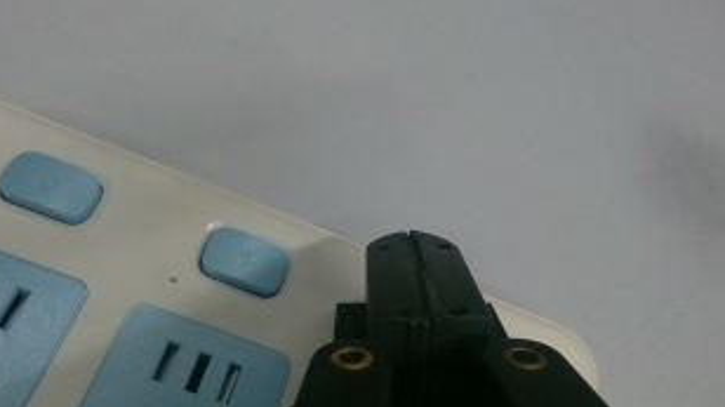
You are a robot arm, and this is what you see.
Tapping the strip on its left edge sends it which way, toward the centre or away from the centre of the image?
Toward the centre

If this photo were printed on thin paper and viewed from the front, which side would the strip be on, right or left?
Left

